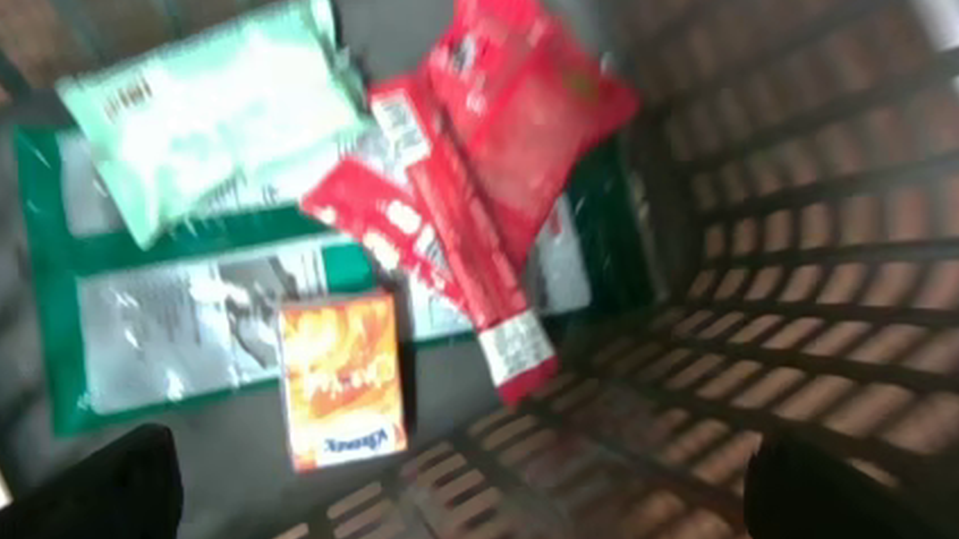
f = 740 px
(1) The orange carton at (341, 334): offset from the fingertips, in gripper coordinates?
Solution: 5.1 cm to the left, 11.9 cm down and 19.3 cm forward
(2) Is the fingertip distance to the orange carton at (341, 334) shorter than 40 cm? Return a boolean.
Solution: True
